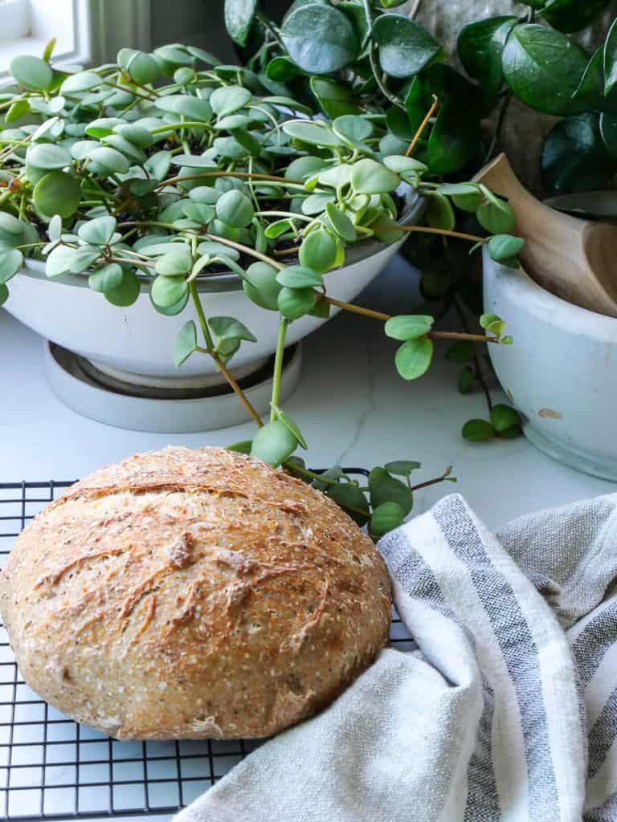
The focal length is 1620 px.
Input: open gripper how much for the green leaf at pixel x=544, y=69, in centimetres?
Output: 5.5 centimetres
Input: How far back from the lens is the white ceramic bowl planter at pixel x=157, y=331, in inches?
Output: 43.5 inches
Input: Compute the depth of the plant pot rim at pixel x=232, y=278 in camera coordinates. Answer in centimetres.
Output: 107.6 centimetres
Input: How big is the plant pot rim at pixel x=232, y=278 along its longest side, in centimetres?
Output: 27.5 centimetres
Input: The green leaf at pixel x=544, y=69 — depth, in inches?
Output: 43.2 inches
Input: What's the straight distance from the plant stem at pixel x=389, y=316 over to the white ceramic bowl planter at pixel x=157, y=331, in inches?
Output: 6.3 inches
